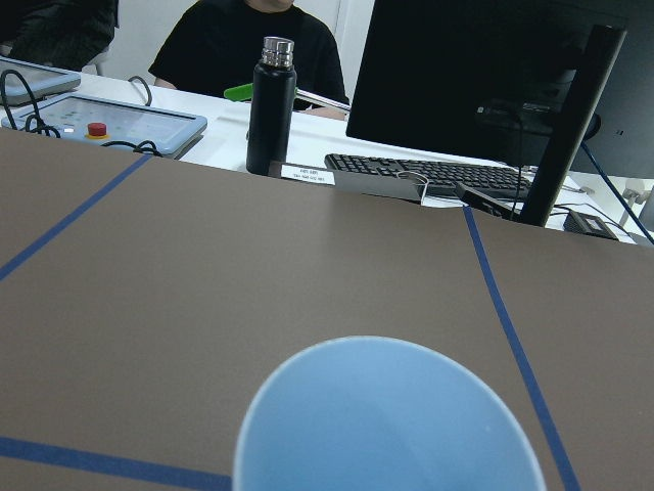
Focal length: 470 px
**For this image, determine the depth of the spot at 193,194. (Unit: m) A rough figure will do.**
0.51 m

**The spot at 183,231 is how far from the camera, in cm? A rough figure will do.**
45 cm

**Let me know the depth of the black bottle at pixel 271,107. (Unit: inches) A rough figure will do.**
31 in

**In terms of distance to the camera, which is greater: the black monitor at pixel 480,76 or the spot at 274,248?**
the black monitor at pixel 480,76

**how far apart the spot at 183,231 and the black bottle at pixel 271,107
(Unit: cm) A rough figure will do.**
40 cm

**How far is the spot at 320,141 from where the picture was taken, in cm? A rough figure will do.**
104 cm

